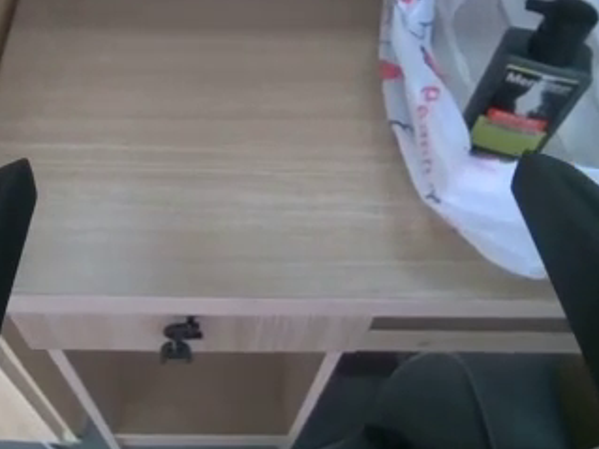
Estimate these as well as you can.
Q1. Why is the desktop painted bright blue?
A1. It isn't blue; it's light wood-colored.

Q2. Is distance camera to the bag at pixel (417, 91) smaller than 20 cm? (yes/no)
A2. No

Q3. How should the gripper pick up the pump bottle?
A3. Grip it around its body and avoid pressing down on the pump so nothing squirts out.

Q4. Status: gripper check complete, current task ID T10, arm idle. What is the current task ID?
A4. The current task ID is T10.

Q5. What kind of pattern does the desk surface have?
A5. The desk surface has a light wood-grain pattern with fine streaks running across it.

